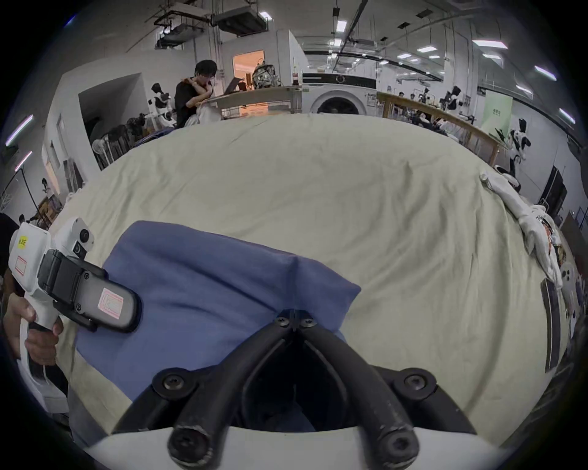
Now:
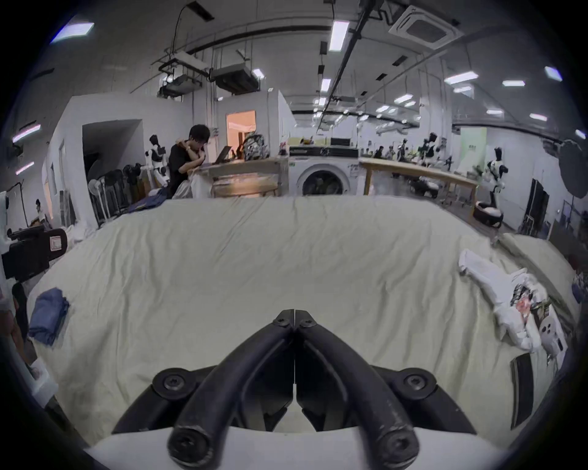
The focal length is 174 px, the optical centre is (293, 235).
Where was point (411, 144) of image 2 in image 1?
[433, 95]
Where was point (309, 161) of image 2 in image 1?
[324, 87]
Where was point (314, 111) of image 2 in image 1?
[329, 52]
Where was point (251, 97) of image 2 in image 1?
[259, 37]
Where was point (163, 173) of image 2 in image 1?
[168, 118]
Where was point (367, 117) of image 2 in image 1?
[386, 62]
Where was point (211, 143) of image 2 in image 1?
[217, 83]
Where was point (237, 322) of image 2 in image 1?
[246, 180]
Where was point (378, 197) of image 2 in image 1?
[396, 121]
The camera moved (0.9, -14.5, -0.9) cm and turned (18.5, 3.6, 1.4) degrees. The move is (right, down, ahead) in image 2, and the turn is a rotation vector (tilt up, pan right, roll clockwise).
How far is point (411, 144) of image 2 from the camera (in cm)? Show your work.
Same point in image 1: (433, 95)
Lens distortion: too large to triangulate
Depth: about 504.2 cm
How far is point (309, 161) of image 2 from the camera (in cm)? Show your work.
Same point in image 1: (324, 87)
Lens distortion: too large to triangulate
Depth: about 131.7 cm
